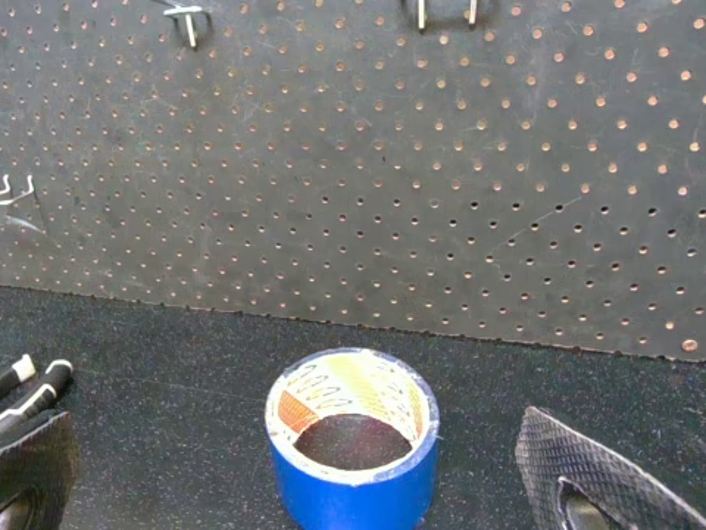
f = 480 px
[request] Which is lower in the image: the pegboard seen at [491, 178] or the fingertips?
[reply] The fingertips.
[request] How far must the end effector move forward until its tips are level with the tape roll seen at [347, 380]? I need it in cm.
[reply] 15.2 cm.
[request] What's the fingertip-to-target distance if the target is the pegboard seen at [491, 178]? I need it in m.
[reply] 0.265 m.
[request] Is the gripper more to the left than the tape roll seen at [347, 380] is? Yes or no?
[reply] Yes.
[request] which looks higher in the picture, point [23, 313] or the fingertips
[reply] Point [23, 313].
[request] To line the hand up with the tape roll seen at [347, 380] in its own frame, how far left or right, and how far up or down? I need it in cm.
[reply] Right by 2.7 cm and down by 12.3 cm.
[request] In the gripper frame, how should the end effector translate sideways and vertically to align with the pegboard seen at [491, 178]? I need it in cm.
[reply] Right by 12.2 cm and down by 2.3 cm.
